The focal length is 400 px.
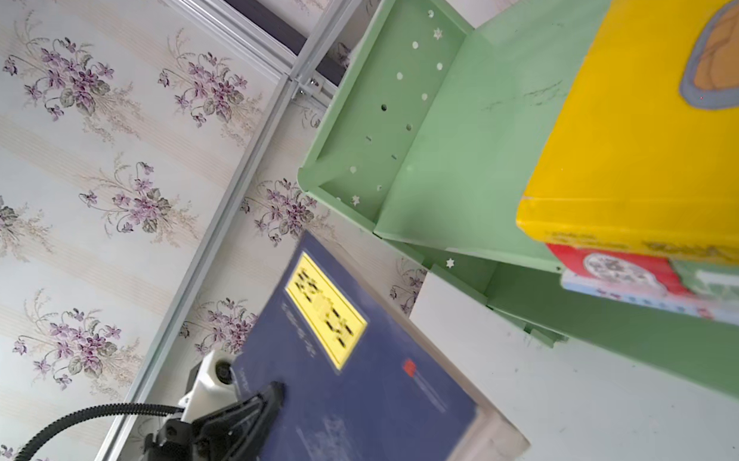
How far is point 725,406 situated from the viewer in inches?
13.39

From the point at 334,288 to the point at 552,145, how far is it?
0.469ft

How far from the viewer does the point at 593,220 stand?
12.0 cm

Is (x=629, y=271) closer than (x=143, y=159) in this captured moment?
Yes

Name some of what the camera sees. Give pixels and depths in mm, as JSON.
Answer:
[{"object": "yellow cartoon book", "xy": [713, 140], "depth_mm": 104}, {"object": "held book", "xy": [347, 417], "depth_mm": 196}]

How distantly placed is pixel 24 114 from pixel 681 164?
2.525ft

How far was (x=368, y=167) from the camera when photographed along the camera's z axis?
38.2 centimetres

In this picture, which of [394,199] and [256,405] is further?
[394,199]

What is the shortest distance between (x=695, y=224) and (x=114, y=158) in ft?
2.378

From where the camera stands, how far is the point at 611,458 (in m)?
0.380

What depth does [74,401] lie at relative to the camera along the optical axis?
567 mm

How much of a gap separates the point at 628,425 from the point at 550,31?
0.330 metres

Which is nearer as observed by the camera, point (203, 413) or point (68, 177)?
point (203, 413)

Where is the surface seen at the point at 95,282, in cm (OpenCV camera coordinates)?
(-44.1, 7.8, 59.7)

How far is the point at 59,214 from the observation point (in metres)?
0.583

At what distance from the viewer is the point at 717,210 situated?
0.315 ft

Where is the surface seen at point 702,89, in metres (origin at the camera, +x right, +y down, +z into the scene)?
(0.081, -0.031, 0.112)

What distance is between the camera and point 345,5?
0.558 metres
